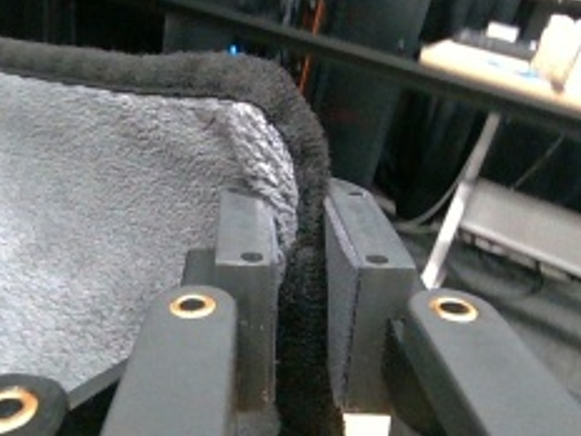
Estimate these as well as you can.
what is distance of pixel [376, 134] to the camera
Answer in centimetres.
144.7
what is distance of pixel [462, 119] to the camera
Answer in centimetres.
179.6
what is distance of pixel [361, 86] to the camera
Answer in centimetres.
158.0
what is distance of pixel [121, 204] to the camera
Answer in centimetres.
13.7
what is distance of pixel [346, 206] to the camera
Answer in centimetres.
9.8
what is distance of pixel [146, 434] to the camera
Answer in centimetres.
4.8
